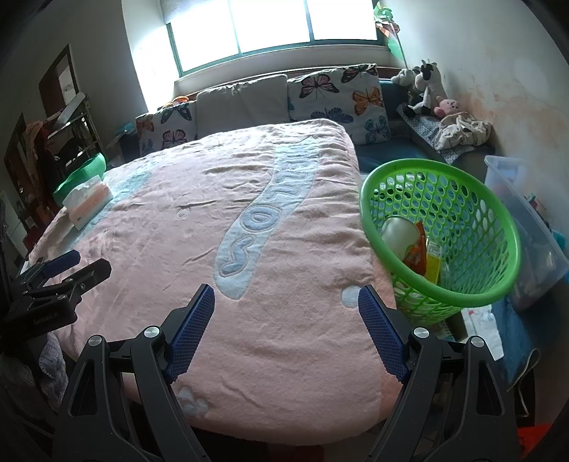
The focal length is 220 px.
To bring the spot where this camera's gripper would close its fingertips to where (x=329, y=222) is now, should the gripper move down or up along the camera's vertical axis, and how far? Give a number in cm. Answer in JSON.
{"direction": "up", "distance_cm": 4.5}

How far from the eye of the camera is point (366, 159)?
3.213ft

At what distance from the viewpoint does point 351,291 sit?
0.197 m

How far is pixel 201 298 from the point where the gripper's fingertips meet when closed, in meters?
0.054

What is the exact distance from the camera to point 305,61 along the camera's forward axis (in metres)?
1.508

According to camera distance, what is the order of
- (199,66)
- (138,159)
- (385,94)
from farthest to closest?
1. (199,66)
2. (385,94)
3. (138,159)

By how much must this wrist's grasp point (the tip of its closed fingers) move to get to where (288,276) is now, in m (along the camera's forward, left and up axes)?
(0.093, -0.001, -0.012)

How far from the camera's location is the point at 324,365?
15.0 centimetres

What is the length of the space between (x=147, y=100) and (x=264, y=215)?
1777 mm

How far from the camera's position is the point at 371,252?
224mm

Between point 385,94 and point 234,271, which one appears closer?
point 234,271

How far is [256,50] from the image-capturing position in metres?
1.558

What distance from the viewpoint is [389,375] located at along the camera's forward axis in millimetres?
131

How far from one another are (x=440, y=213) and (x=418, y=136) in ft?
3.031

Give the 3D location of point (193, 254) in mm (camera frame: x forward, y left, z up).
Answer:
(267, 121, -34)

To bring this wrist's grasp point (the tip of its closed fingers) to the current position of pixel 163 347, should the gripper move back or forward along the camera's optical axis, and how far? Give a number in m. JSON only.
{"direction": "back", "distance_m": 0.067}

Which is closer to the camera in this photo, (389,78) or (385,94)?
(385,94)

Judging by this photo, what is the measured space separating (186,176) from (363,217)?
0.390 meters

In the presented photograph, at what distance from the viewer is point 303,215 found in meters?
0.286

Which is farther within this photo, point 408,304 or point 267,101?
point 267,101

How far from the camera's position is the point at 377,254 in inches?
8.65

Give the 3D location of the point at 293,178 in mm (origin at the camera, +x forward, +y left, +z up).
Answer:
(363, -12, 86)

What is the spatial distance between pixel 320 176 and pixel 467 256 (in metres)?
0.322

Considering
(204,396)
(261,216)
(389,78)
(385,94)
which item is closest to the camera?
(204,396)

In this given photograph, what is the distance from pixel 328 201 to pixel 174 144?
4.295 ft

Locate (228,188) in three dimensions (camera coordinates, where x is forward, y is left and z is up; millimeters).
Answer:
(370, 101, 71)

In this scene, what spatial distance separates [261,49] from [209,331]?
2267 millimetres
